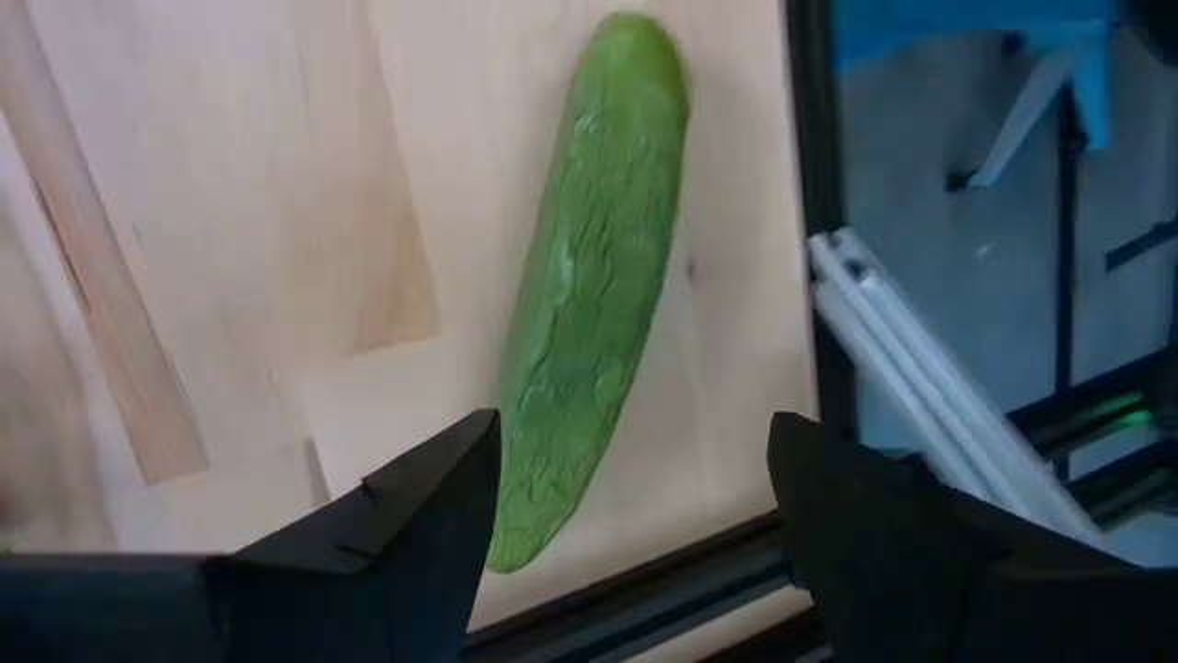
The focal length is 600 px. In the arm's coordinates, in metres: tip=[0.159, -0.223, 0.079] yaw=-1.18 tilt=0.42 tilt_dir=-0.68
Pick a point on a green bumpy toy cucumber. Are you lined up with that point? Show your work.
Green bumpy toy cucumber: pixel (586, 284)
Where the gripper would land: (543, 371)
Gap right in the image ~ 0.013 m
Gap up in the image ~ 0.025 m
Image right, in the arm's axes = (cos(yaw), sin(yaw)) = (cos(-1.18), sin(-1.18)) = (0.381, -0.925)
Image up, in the arm's axes = (-sin(yaw), cos(yaw)) = (0.925, 0.381)
Move = gap right * image right + gap up * image up = 0.013 * (0.381, -0.925) + 0.025 * (0.925, 0.381) = (0.028, -0.002) m
Target = tip + move = (0.159, -0.223) + (0.028, -0.002) = (0.187, -0.225) m
Distance to move = sqrt(0.028**2 + (-0.002)**2) = 0.028 m
Lined up (within 0.02 m)? 0.028 >= 0.02, so no
